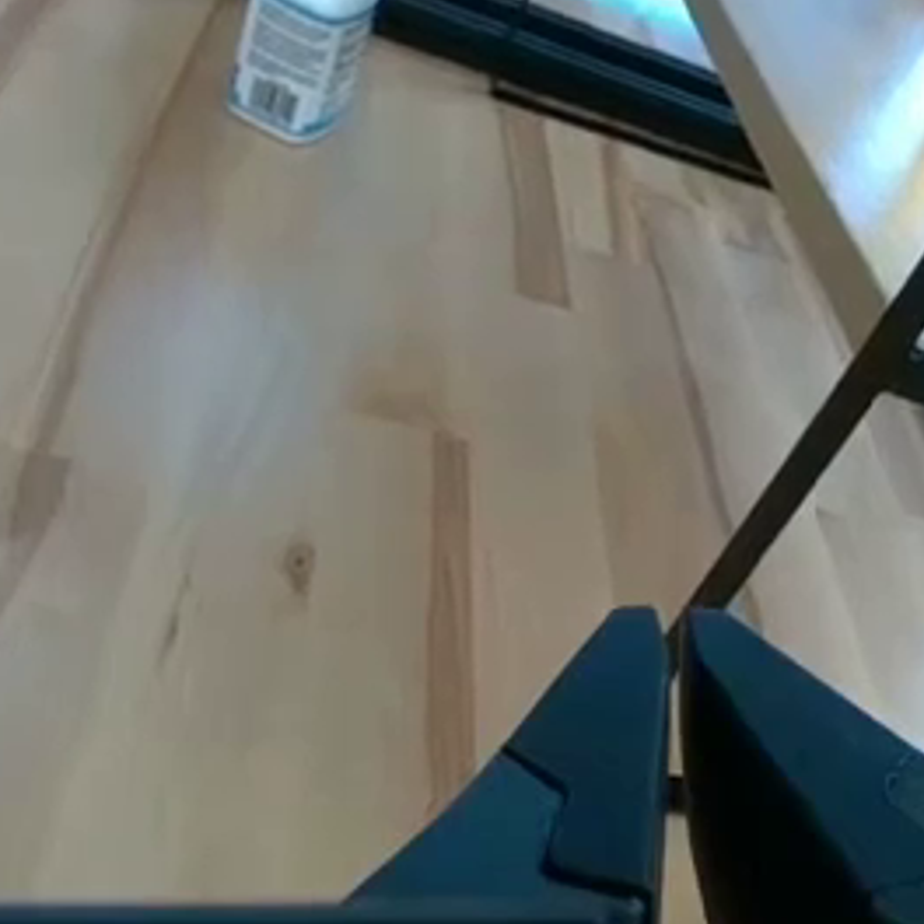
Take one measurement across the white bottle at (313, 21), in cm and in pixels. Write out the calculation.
True size ≈ 4.4 cm
Opposite edges: (250, 5), (366, 35)
Size in pixels = √((366 - 250)² + (35 - 5)²) = 120 px
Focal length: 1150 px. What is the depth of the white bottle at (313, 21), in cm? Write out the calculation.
Depth = focal length · true size / size in pixels = 1150 · 4.4 / 120 = 42.2 cm
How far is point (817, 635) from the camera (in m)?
0.361
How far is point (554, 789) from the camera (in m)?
0.070
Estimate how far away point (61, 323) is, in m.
0.331
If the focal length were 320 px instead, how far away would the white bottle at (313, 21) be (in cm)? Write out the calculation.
Depth = focal length · true size / size in pixels = 320 · 4.4 / 120 = 11.7 cm
